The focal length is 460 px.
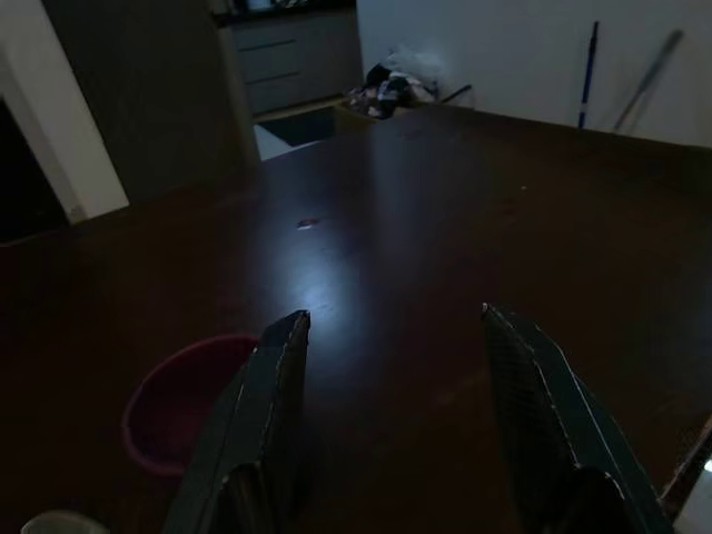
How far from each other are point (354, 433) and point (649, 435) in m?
0.170

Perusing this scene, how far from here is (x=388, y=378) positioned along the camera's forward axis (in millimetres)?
321

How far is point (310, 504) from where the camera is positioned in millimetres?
248

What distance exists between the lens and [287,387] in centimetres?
8.5

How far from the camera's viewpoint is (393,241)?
488 millimetres

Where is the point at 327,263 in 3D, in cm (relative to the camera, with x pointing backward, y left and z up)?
(-46.7, 3.3, 0.3)

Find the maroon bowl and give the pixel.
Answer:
(183, 401)

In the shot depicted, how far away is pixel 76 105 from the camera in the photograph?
1.295 metres

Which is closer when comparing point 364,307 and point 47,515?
point 47,515

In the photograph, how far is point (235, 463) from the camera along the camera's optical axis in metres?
0.067

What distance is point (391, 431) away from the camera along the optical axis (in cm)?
28.3

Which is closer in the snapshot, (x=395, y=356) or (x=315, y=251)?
(x=395, y=356)

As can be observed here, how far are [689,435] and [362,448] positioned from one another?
185 mm

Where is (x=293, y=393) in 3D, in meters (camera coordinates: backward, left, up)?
(-0.088, 0.013, -0.025)

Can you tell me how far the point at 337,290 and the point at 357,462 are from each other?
0.181 meters

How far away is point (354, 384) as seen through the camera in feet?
1.049

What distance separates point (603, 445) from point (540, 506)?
15 millimetres

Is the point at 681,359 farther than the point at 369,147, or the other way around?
the point at 369,147
